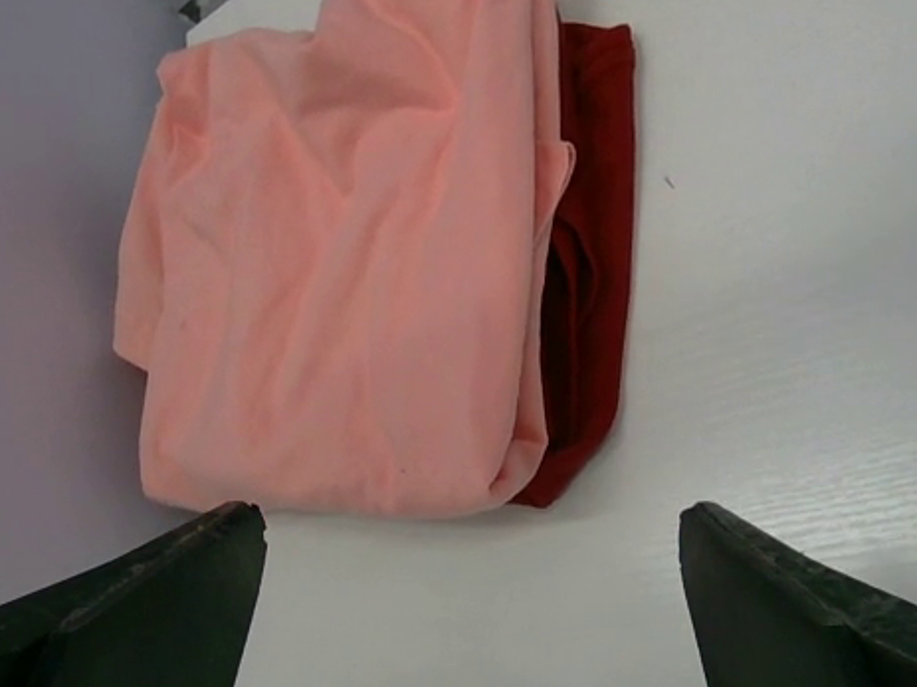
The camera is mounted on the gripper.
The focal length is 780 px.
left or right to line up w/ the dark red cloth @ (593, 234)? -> right
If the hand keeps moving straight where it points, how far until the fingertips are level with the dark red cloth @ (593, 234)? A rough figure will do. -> roughly 17 centimeters
